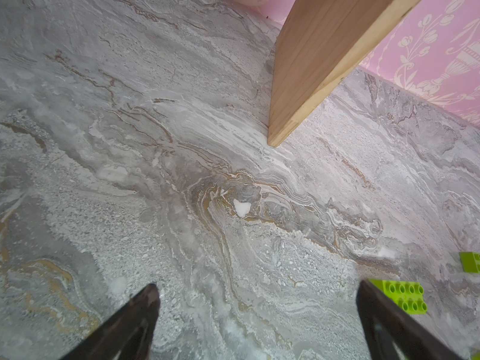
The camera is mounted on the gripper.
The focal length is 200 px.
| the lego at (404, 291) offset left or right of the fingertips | 16 cm to the right |
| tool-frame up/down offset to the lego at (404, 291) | 12 cm down |
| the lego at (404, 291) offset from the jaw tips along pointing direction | 9 cm |
